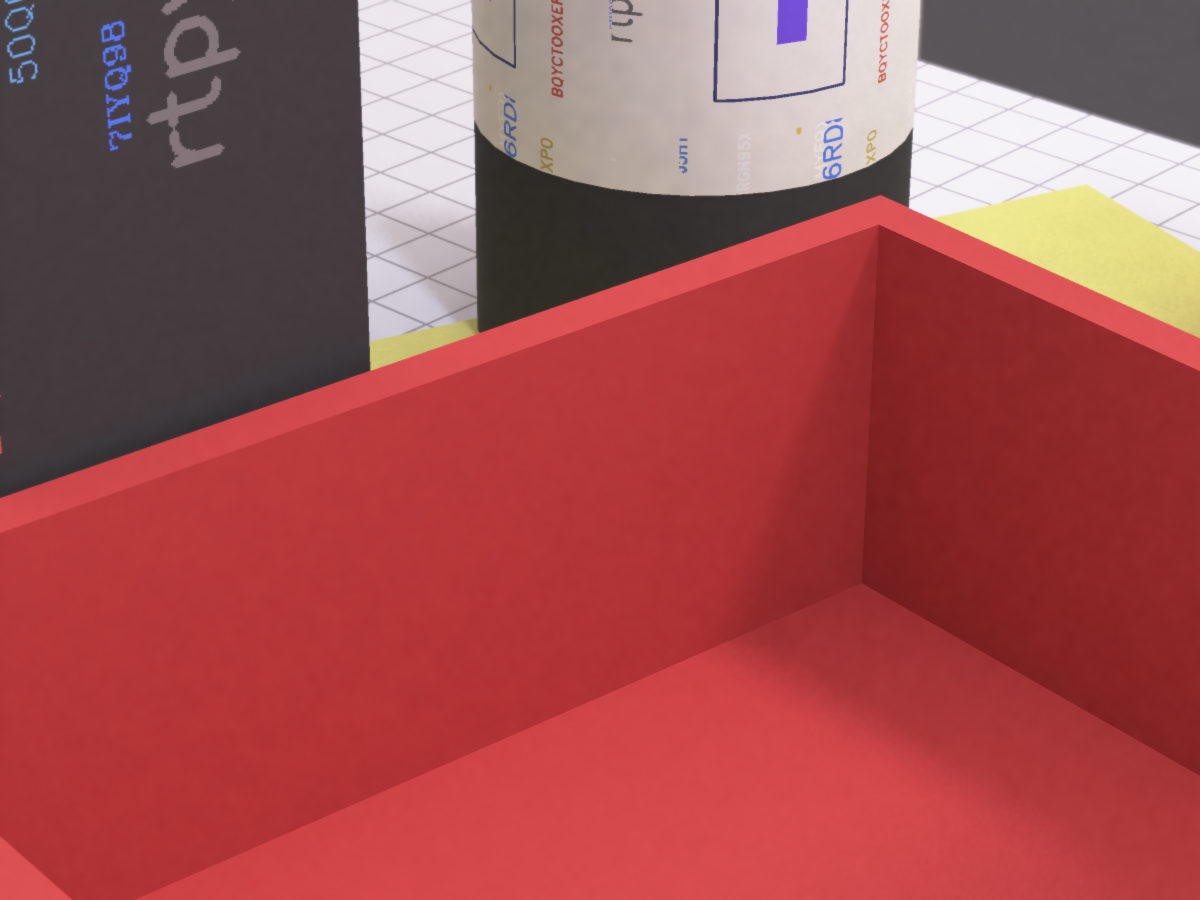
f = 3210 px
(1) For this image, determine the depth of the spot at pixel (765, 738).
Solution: About 17.6 inches
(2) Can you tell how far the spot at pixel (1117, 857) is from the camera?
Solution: About 16.6 inches
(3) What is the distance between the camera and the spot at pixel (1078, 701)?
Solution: About 17.8 inches
